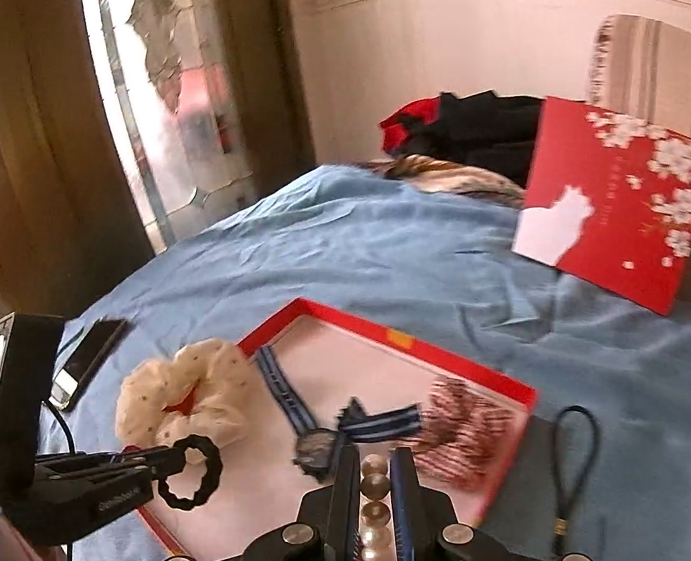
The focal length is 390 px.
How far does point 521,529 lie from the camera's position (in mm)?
205

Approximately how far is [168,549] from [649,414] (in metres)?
0.407

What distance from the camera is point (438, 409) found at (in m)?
0.267

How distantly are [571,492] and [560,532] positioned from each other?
36 mm

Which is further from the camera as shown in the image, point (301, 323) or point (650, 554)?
point (301, 323)

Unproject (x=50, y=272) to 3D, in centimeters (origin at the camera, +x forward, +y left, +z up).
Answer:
(74.5, 70.7, 5.9)

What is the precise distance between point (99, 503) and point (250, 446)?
0.172 meters

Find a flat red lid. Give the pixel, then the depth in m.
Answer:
(617, 205), 0.392 m

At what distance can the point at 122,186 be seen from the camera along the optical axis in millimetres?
835

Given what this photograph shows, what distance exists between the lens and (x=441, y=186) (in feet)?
2.242

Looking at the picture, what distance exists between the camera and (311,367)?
356 mm

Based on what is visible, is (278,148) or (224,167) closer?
(224,167)

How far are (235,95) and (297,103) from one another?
0.209 m

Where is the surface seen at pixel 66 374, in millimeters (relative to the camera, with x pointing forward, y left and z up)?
(409, 374, -102)

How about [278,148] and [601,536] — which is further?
[278,148]

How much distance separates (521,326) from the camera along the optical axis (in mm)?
377

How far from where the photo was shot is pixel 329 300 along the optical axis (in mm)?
452

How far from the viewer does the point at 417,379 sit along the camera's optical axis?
0.329m
